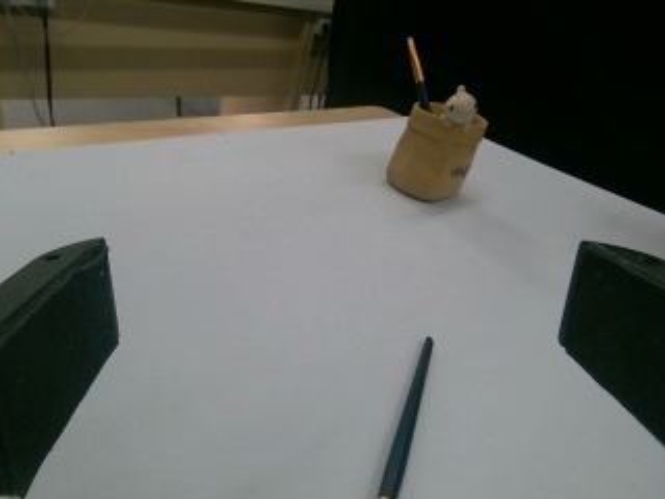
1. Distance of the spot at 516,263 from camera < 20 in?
Yep
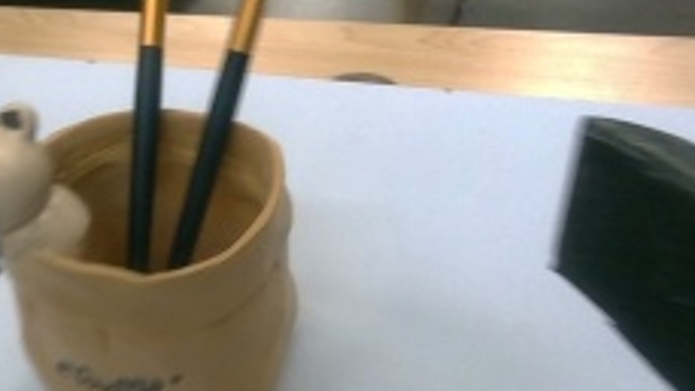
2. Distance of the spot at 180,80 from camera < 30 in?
Yep
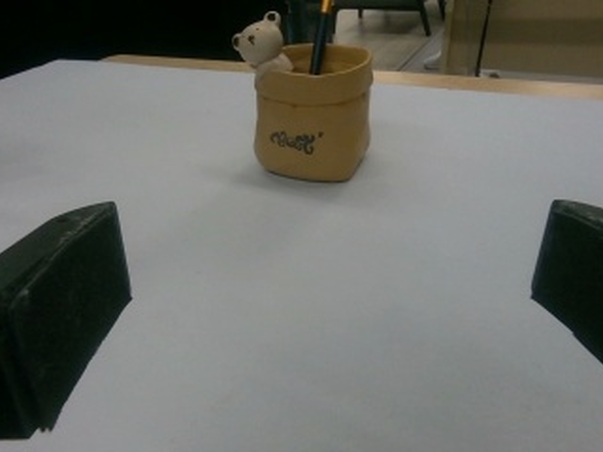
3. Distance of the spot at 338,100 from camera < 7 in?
Nope
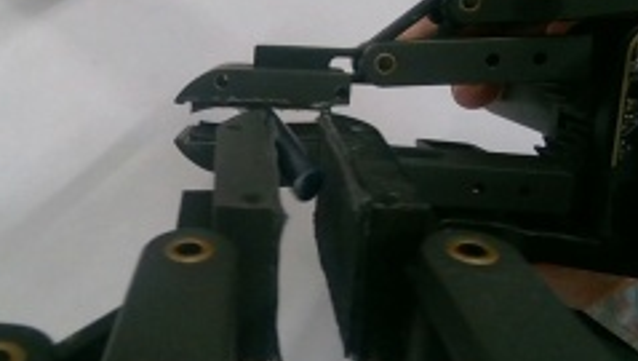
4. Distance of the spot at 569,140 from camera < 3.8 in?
Nope
